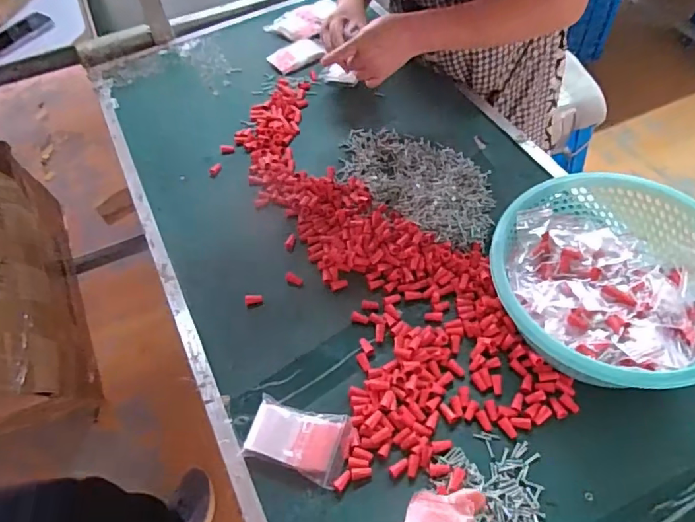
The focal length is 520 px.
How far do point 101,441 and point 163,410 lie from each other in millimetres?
172

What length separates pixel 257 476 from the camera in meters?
0.57

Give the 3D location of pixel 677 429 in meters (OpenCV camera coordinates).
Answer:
(0.358, 0.183, 0.557)

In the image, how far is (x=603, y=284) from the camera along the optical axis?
0.59 meters

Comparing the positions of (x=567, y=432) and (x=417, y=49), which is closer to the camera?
(x=567, y=432)

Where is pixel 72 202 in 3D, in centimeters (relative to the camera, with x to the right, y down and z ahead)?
(-101.6, -21.6, 193.5)

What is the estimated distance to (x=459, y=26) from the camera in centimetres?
76.1

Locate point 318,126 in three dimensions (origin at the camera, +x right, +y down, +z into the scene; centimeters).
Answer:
(-5.0, -23.0, 89.1)

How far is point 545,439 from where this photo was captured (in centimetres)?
56.4

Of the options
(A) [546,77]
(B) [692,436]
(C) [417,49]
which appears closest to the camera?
(B) [692,436]

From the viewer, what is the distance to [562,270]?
0.61 meters

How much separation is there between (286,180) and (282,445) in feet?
1.32

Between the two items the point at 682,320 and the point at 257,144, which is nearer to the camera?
the point at 682,320

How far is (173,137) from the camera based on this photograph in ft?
3.01

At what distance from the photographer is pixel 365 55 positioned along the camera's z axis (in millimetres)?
777

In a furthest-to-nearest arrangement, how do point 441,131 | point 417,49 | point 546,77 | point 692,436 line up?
point 546,77
point 441,131
point 417,49
point 692,436

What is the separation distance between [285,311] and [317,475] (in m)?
0.22

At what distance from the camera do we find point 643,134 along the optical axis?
199.7 centimetres

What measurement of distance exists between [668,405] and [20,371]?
3.727 ft

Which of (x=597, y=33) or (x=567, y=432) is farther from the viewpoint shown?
(x=597, y=33)

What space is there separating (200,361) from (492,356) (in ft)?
1.19

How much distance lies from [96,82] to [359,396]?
829mm

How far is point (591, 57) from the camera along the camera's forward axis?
2.12 metres
